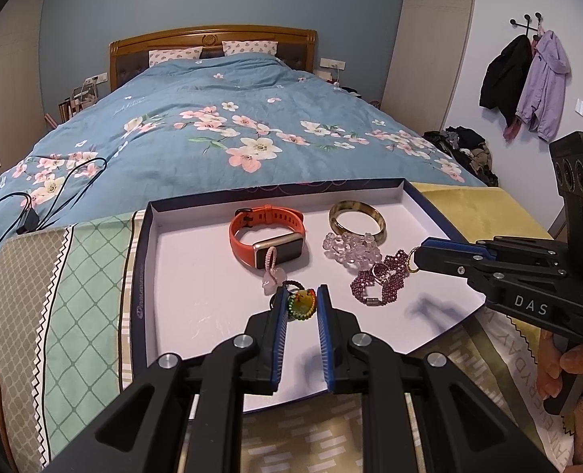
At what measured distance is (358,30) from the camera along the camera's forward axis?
168.0 cm

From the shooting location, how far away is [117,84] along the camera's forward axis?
140.0 centimetres

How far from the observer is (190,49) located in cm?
138.2

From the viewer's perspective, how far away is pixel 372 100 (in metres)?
2.279

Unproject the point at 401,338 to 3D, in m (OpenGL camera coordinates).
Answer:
(0.084, -0.080, -0.166)

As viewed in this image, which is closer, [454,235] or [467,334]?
[467,334]

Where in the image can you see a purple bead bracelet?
(379, 281)

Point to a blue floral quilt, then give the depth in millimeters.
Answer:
[226, 132], 523 millimeters

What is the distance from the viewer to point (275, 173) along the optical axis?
1.467 ft

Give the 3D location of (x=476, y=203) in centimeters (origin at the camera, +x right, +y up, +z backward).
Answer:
(32.3, 5.6, -34.0)

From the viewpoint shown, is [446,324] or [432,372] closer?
[432,372]

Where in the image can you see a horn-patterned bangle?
[356, 219]

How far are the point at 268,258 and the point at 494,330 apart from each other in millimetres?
229

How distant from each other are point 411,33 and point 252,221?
102.25 inches

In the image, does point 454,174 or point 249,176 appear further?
point 454,174

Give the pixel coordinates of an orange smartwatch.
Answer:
(264, 238)

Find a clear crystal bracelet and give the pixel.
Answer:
[351, 248]

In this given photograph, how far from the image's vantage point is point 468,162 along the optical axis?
1.212 meters

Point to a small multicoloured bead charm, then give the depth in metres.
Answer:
(302,302), 0.127 metres

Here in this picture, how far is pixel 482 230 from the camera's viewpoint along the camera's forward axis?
28.4cm

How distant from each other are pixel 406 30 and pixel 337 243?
266.2 cm

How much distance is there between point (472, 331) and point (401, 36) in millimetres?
2733

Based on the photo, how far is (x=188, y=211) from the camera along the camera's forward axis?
0.223 meters
